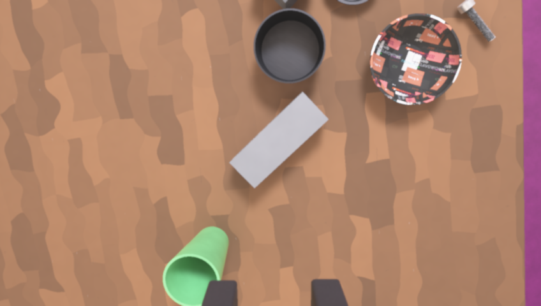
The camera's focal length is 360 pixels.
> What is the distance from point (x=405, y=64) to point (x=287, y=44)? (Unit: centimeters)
15.8
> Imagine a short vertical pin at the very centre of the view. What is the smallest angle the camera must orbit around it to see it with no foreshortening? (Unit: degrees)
79
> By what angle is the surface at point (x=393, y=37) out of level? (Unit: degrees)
39
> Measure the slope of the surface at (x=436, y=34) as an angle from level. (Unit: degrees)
50
